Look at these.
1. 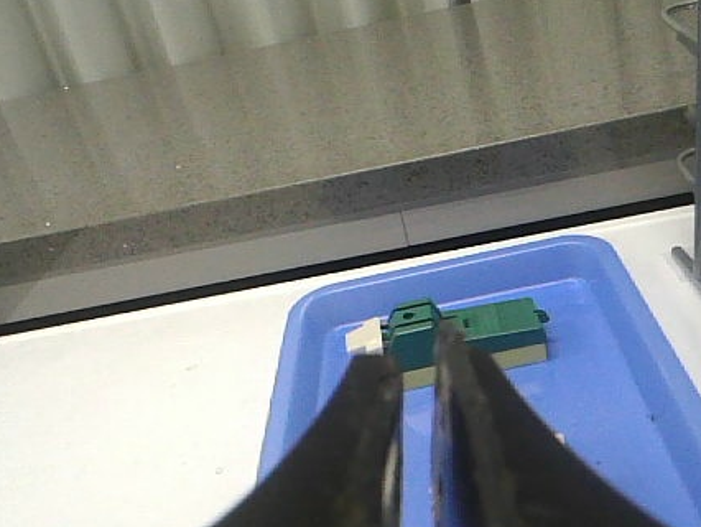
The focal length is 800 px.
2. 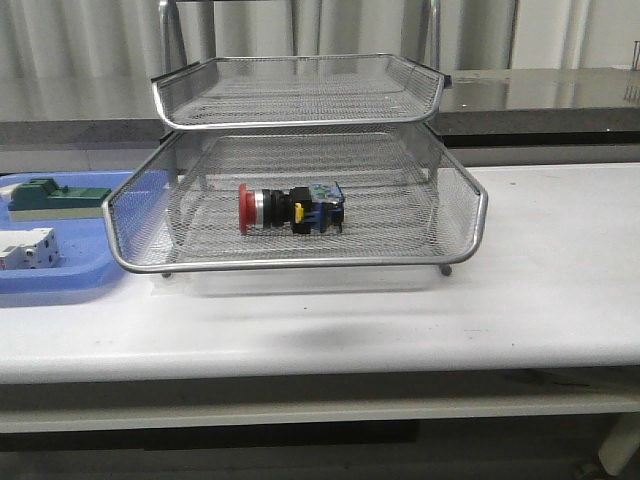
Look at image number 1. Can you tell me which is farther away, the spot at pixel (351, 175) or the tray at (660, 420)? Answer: spot at pixel (351, 175)
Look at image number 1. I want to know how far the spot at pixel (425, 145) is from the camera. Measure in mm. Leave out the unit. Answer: 725
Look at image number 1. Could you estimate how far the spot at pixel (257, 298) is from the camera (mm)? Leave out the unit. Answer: 752
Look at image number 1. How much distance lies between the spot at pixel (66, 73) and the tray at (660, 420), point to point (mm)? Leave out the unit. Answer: 1174
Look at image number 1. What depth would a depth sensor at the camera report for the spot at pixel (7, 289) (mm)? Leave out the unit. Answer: 795
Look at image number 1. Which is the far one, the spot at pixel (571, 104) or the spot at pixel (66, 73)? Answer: spot at pixel (66, 73)
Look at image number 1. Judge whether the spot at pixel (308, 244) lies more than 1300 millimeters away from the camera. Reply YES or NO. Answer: NO
